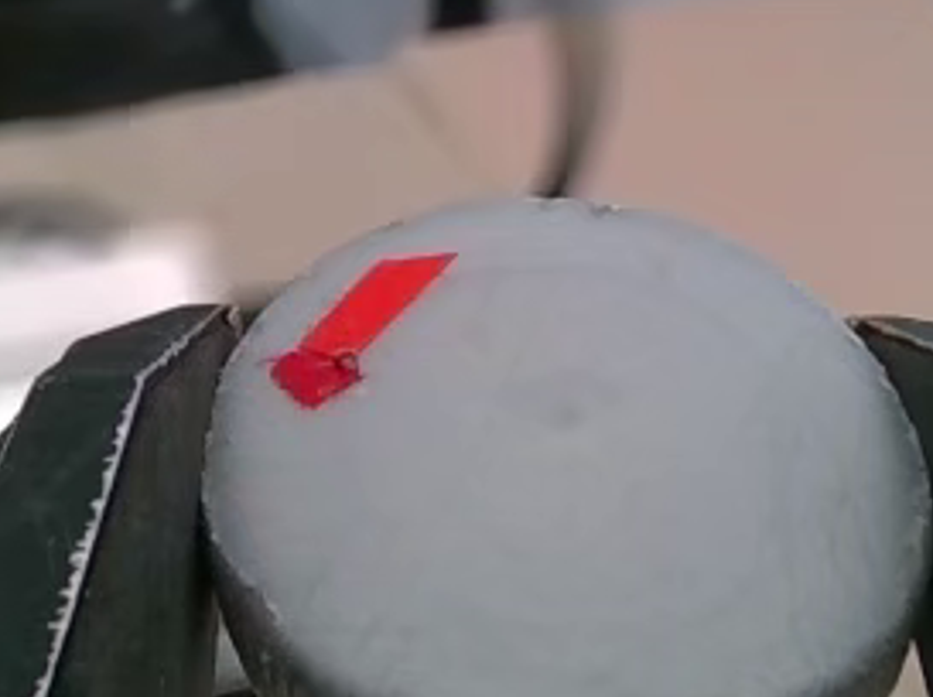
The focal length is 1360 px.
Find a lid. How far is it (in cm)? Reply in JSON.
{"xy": [558, 514], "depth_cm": 8.4}
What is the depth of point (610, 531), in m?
0.083
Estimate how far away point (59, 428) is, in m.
0.075
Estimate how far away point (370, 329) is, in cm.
9.8
